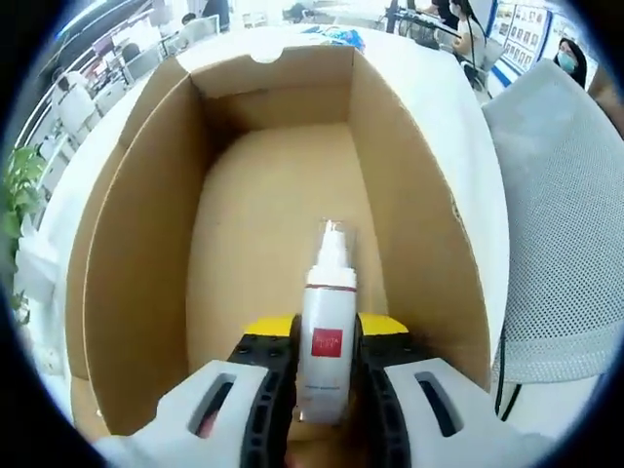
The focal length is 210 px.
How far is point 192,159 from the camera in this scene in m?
0.151

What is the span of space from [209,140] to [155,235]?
11.7cm

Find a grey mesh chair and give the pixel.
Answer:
(556,244)

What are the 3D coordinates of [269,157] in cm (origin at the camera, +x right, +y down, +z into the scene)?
(-4.7, -6.3, 17.8)

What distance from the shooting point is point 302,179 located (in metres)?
0.166

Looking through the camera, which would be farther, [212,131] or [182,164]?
[212,131]

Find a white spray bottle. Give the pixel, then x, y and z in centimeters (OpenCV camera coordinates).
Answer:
(327,336), at (0.3, 5.4, 9.1)

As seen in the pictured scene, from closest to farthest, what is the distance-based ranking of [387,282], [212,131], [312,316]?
[312,316], [387,282], [212,131]

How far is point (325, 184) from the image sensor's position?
164 mm

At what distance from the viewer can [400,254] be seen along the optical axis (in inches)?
4.07

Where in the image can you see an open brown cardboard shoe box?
(136,253)

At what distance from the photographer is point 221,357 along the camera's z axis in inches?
4.22

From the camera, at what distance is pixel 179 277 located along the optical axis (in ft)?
0.410

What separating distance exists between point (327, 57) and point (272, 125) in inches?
3.62

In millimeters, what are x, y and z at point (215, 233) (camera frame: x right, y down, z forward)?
(-82, 6, 147)

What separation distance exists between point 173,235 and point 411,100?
0.323 m

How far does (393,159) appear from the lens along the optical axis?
0.332 ft

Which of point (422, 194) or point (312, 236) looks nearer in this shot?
point (422, 194)

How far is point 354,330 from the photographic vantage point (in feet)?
0.316

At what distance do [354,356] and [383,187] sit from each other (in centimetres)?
9.8
